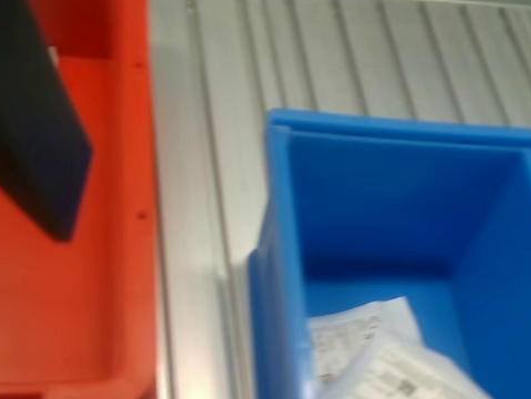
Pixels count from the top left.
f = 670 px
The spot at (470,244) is 0.041 m above the work surface.
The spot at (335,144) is 0.115 m above the work surface.
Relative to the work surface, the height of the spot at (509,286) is 0.071 m.
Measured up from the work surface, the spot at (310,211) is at 0.059 m.
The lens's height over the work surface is 0.372 m.
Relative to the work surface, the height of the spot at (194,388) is 0.000 m.
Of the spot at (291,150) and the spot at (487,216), the spot at (291,150) is higher.
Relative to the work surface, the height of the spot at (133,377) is 0.081 m.
